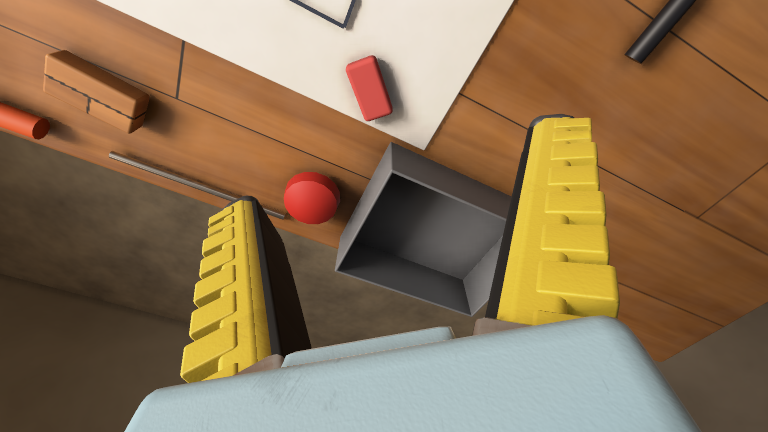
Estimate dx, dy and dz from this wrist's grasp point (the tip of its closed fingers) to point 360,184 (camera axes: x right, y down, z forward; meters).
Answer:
(-0.029, -0.024, 0.236)

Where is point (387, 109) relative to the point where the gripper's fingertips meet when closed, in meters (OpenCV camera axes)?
(0.000, -0.085, 0.169)

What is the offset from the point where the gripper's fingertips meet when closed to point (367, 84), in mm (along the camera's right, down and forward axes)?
(-17, -103, 156)

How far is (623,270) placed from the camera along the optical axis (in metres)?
0.452

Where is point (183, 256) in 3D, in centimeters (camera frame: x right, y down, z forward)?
(-86.1, 17.4, 146.5)

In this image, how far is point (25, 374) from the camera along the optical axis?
1.323 m

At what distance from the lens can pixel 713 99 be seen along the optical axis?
319mm

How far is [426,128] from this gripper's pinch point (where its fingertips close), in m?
0.212

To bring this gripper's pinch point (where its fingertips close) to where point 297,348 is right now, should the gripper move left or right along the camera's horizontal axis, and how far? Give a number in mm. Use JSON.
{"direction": "left", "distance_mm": 25}

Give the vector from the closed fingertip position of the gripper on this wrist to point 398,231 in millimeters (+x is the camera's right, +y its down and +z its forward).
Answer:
(14, 30, 272)

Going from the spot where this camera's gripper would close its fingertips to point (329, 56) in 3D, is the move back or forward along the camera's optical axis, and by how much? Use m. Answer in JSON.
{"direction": "forward", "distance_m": 0.156}

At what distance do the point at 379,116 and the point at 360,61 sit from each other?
1.94 inches

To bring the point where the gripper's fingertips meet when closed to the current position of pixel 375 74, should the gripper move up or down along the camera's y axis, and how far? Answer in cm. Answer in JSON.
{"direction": "up", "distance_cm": 11.0}

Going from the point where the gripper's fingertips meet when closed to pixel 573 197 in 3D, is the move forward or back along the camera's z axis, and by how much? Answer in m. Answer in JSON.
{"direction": "back", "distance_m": 0.059}

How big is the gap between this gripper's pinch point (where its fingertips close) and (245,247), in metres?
0.060

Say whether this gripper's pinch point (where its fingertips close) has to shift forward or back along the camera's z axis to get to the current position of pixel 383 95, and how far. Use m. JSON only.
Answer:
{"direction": "forward", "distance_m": 0.162}

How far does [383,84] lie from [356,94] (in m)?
0.025

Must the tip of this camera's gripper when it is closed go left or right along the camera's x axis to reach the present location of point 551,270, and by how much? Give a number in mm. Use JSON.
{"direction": "right", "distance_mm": 30}

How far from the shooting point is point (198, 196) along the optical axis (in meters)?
0.386

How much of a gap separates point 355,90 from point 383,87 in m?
0.025
